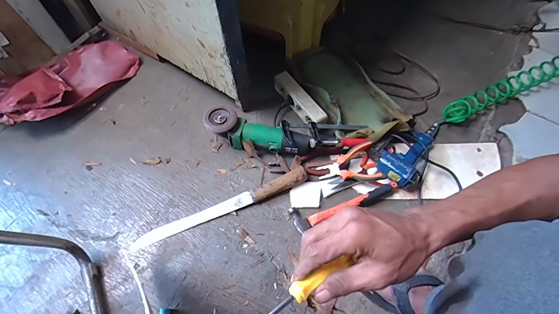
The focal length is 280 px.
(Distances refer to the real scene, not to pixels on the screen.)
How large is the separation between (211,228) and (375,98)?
0.584 meters

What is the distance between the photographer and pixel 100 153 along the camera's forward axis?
2.405 feet

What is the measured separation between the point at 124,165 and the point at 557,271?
78.8 centimetres

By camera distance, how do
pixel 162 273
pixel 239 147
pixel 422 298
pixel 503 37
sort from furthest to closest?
pixel 503 37
pixel 239 147
pixel 162 273
pixel 422 298

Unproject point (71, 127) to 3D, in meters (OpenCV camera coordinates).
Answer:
(-0.585, -0.081, 0.764)

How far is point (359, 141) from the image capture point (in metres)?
0.724

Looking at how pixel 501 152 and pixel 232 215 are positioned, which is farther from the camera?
pixel 501 152

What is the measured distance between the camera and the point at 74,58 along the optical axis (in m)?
0.832

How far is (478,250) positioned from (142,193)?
668 millimetres

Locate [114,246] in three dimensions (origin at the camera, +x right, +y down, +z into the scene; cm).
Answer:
(-37.2, 20.2, 61.4)

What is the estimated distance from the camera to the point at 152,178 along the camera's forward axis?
69.6 centimetres

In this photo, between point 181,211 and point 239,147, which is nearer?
point 181,211

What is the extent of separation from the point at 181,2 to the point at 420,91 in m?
0.697

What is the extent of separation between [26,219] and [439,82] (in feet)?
3.878

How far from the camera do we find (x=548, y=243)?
20.9cm

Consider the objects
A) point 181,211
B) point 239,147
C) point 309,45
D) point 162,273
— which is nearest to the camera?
point 162,273

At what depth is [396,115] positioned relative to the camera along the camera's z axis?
0.796 meters

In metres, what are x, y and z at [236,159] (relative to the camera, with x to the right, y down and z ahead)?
(-0.114, 0.006, 0.731)

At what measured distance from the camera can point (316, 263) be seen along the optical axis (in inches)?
10.72

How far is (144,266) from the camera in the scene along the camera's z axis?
59.6 cm

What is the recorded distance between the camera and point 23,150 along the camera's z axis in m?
0.725

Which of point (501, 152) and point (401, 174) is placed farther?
point (501, 152)

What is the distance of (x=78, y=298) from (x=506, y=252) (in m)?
0.724
